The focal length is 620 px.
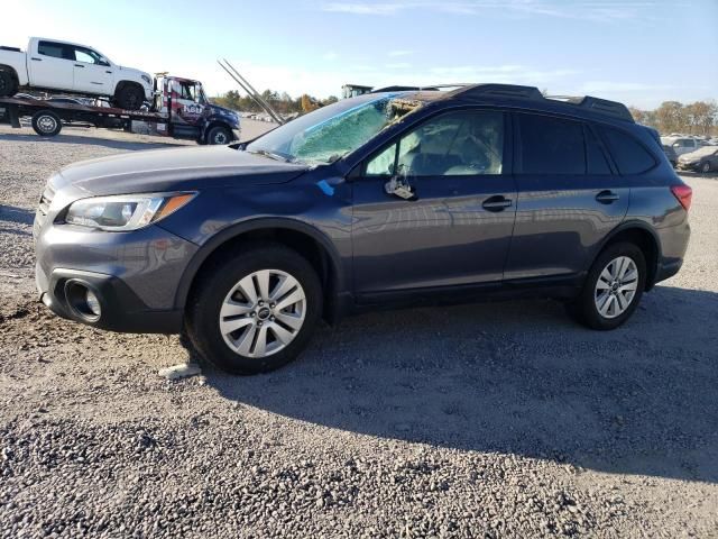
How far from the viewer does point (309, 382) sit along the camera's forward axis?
146 inches

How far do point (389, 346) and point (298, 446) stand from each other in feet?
4.84

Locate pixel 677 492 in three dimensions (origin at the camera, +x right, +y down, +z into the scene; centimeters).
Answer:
(154, 108, 299)

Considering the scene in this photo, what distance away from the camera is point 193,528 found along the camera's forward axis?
2391 millimetres

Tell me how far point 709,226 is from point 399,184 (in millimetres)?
9686

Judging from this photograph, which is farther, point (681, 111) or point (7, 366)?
point (681, 111)

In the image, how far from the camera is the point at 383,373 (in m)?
3.93

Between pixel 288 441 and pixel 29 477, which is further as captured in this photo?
pixel 288 441

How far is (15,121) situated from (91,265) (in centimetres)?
1979

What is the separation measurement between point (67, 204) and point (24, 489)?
1569 mm

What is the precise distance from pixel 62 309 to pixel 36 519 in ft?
4.54

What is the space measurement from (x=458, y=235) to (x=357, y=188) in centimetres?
81

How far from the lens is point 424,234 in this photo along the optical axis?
13.2 feet

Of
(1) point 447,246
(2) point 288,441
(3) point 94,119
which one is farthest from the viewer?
(3) point 94,119

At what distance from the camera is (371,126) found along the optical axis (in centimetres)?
420

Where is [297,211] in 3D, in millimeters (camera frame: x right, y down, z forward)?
(-357, -337, 3602)

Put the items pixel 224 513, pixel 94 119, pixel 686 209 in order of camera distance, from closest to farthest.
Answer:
pixel 224 513
pixel 686 209
pixel 94 119

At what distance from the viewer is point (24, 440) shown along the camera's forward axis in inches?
111

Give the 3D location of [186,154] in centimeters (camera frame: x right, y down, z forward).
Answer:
(-119, -79, 426)

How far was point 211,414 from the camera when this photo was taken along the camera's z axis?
3.23 meters

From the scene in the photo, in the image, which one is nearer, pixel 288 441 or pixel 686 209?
pixel 288 441

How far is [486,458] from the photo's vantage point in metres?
3.09

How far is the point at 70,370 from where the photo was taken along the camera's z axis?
3.56 m
